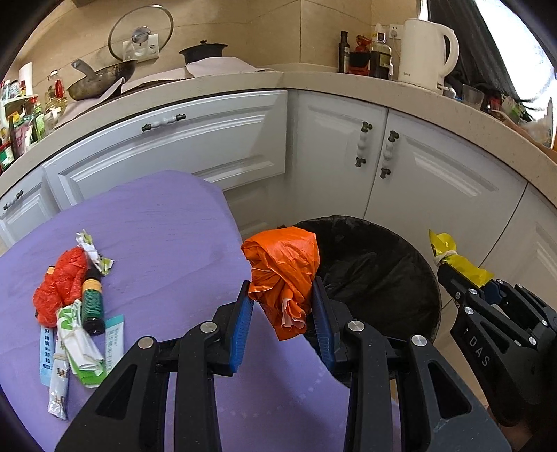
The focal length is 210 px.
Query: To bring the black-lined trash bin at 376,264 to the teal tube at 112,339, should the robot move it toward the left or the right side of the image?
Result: left
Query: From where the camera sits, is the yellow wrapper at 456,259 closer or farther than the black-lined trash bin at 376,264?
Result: closer
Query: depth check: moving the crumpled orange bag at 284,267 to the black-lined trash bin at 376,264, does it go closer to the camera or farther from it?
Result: farther
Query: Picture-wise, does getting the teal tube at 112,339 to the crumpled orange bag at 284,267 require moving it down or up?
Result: up
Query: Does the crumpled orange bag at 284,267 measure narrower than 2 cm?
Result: no
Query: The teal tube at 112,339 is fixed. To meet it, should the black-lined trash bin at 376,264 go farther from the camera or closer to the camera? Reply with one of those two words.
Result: closer
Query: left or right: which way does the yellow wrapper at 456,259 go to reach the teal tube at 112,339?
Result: left
